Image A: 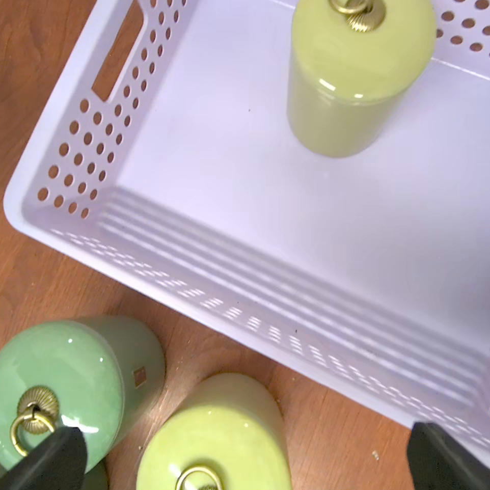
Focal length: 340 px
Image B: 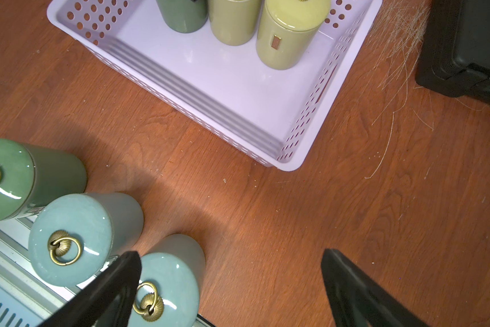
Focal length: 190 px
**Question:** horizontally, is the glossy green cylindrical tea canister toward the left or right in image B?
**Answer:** left

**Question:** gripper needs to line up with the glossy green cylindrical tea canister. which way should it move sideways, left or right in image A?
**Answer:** right

